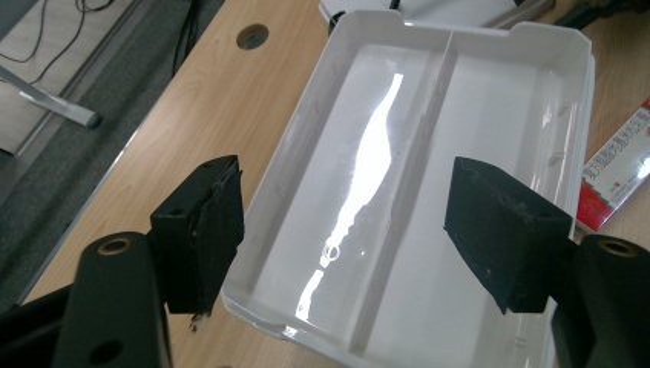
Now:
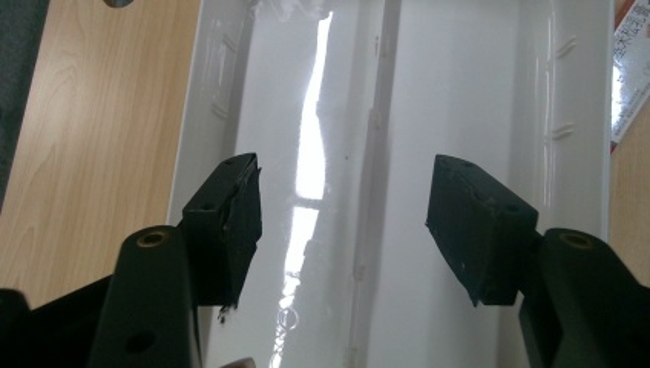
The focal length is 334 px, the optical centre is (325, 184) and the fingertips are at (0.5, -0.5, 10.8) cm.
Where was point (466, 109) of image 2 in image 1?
[489, 138]
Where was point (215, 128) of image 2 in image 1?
[312, 118]
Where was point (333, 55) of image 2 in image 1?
[403, 88]
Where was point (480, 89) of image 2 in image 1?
[501, 126]
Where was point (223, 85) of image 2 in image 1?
[325, 93]
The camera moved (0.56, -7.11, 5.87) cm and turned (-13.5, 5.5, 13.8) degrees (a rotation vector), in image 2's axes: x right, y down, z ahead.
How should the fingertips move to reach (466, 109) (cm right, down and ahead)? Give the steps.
Match in image 1: (489, 138)
Lens distortion: small
With the camera's turn undone = (489, 138) rotated by (13.5, -5.5, -13.8) degrees = (436, 21)
Shift in y = 21 − 109 = -88 px
Pixels from centre = 21 − 184 = -163 px
Depth = (focal length × move down − pixels from centre × move ahead) ÷ shift = (334 × (-7.11) − (-163) × 5.87) ÷ (-88) = (-2374.74 − (-956.81)) ÷ (-88) = -1417.93 ÷ (-88) = 16.1 cm
Right of the camera = (x − centre x) × depth ÷ focal length = (466 − 325) × 16.1 ÷ 334 = 6.8 cm
Down from the camera = (y − centre y) × depth ÷ focal length = (109 − 184) × 16.1 ÷ 334 = -3.6 cm
From the fingertips = (right, down, depth) − fingertips = (6.8, -3.6, 16.1) − (0.5, -0.5, 10.8) = (6.3, -3.1, 5.3) cm
If I closed now, would that point be between the fingertips? no
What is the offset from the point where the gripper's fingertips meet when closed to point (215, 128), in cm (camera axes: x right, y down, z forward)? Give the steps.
Match in image 1: (312, 118)
Lens distortion: small
With the camera's turn undone = (312, 118) rotated by (13.5, -5.5, -13.8) degrees = (251, 40)
Shift in y = 40 − 128 = -88 px
Pixels from centre = 40 − 184 = -144 px
Depth = (focal length × move down − pixels from centre × move ahead) ÷ shift = (334 × (-7.11) − (-144) × 5.87) ÷ (-88) = (-2374.74 − (-845.28)) ÷ (-88) = -1529.46 ÷ (-88) = 17.4 cm
Right of the camera = (x − centre x) × depth ÷ focal length = (215 − 325) × 17.4 ÷ 334 = -5.7 cm
Down from the camera = (y − centre y) × depth ÷ focal length = (128 − 184) × 17.4 ÷ 334 = -2.9 cm
From the fingertips = (right, down, depth) − fingertips = (-5.7, -2.9, 17.4) − (0.5, -0.5, 10.8) = (-6.2, -2.4, 6.6) cm
If I closed now, would that point be between the fingertips? no
